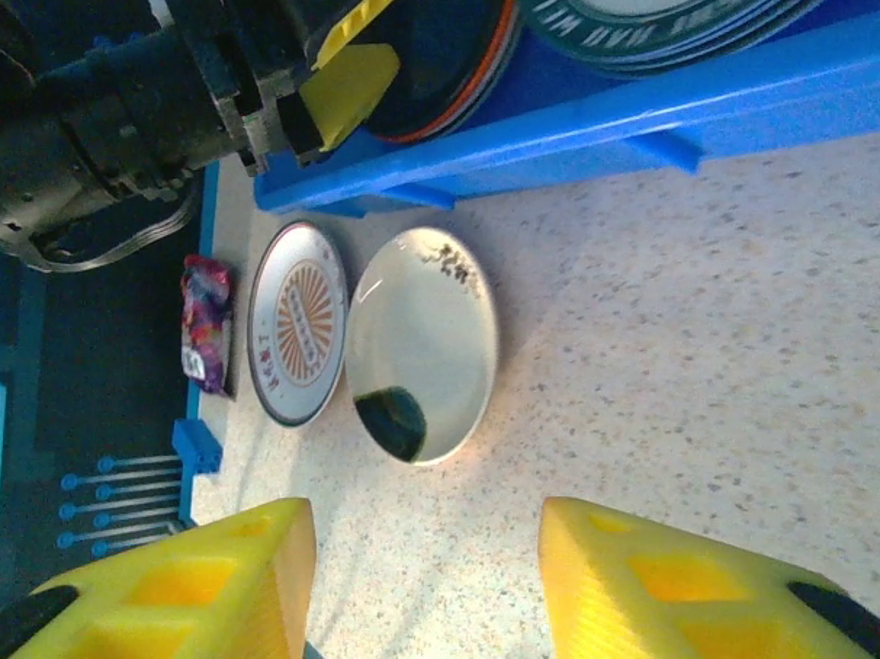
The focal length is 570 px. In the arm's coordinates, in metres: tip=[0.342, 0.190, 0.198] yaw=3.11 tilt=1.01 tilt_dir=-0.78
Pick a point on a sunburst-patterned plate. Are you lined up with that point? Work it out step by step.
Sunburst-patterned plate: pixel (296, 317)
Where the gripper would land if lowered straight down: (803, 455)
Offset right in the image: about -0.384 m
Offset up in the image: about 0.099 m
Image right, in the arm's axes = (cos(yaw), sin(yaw)) = (cos(3.11), sin(3.11)) = (-1.000, 0.032)
Image up, in the arm's axes = (-sin(yaw), cos(yaw)) = (-0.032, -1.000)
Move = offset right * image right + offset up * image up = -0.384 * (-1.000, 0.032) + 0.099 * (-0.032, -1.000) = (0.381, -0.111) m
New position = tip + move = (0.342, 0.190) + (0.381, -0.111) = (0.723, 0.079) m
Distance to move = sqrt(0.381^2 + (-0.111)^2) = 0.397 m
Lined up (within 0.02 m)? 0.397 >= 0.02, so no
